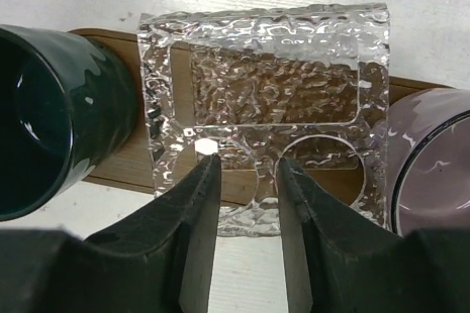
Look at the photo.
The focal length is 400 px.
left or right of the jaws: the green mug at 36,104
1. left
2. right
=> 1
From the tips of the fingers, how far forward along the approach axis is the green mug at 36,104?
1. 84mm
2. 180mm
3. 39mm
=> 1
